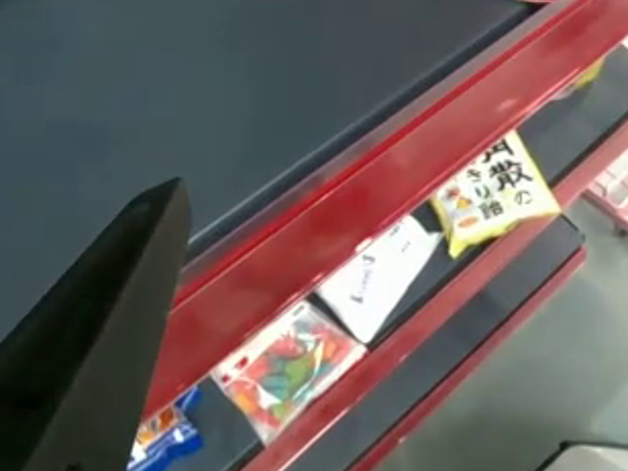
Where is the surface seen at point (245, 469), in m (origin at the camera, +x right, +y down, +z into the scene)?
(-0.058, 0.204, 0.594)

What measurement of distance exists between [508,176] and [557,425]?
61.1 cm

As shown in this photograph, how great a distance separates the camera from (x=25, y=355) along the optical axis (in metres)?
0.091

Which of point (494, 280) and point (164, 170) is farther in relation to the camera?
point (494, 280)

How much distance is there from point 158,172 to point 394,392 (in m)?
0.810

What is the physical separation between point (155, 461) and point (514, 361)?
29.21 inches

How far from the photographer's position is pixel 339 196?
0.259m

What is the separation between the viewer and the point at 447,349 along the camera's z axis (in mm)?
1024

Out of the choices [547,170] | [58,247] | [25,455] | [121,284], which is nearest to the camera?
[25,455]

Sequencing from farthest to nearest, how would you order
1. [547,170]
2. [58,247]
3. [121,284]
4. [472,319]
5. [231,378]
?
1. [472,319]
2. [547,170]
3. [231,378]
4. [58,247]
5. [121,284]

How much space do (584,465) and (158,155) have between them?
82.4 cm

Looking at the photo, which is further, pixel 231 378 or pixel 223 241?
pixel 231 378

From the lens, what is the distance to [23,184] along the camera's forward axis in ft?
0.831

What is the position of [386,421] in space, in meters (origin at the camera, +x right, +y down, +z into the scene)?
(0.107, 0.275, 0.983)

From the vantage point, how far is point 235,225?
24.2 cm

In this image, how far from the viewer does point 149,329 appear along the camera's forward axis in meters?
0.111

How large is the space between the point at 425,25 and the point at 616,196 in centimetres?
102.3

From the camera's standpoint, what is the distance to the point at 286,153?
25.4 cm

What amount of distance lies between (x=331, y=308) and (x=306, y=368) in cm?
6.2

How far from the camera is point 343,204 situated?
0.262 meters

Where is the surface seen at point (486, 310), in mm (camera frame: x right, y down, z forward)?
(276, 123, 1052)

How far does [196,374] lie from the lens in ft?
0.838

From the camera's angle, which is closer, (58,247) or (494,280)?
(58,247)
